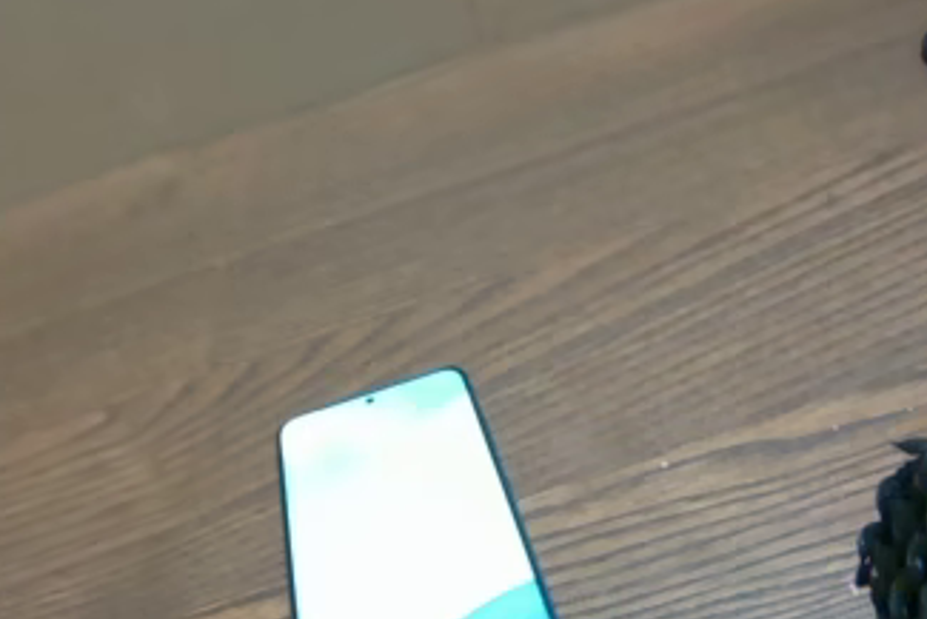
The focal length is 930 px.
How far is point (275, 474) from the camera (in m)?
0.34
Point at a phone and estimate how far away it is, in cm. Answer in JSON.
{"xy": [423, 609], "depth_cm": 27.4}
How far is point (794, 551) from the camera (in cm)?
26.3
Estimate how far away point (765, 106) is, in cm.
47.2
